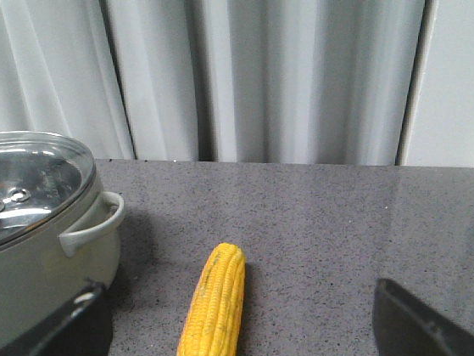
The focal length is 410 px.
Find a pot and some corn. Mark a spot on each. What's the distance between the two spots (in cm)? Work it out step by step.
Pot: pixel (44, 220), depth ≈ 34.3 cm
Corn: pixel (208, 344), depth ≈ 34.4 cm
Offset across the image ≈ 16.9 cm
Depth offset = 34.4 − 34.3 = 0.1 cm
Distance = √(offset across the image² + depth offset²) = √(16.9² + 0.1²) = 16.9 cm
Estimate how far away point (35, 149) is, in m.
0.48
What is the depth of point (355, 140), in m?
0.71
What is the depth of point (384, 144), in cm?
67.6
